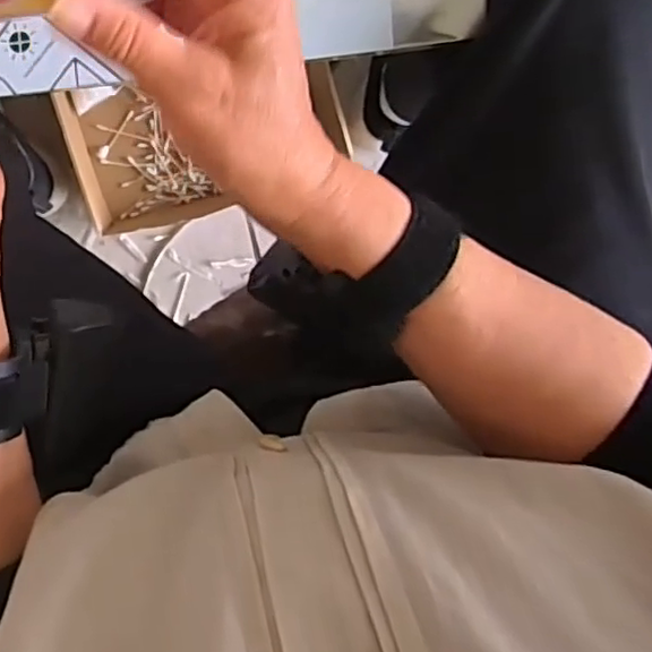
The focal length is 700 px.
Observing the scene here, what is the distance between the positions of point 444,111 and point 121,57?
0.928 ft

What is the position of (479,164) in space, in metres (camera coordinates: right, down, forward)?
(0.086, -0.101, 0.443)

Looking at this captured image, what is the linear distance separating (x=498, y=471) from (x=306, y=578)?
0.088m

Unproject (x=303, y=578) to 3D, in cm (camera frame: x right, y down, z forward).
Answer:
(-1.2, 7.2, 23.8)

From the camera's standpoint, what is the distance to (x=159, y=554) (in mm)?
254

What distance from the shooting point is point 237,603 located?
0.765 feet

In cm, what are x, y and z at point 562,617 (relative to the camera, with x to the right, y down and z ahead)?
(5.6, 7.2, 23.0)

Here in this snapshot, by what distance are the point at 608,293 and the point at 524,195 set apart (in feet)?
0.210

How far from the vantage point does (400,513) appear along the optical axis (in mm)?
258

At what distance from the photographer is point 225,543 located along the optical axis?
252 mm

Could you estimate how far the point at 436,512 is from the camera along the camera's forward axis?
262 mm

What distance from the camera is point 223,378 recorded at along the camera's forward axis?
443 mm

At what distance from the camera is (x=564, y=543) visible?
0.254 m

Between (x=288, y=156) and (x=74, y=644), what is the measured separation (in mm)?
170

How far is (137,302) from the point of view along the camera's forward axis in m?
0.478

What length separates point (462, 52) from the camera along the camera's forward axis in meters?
0.435
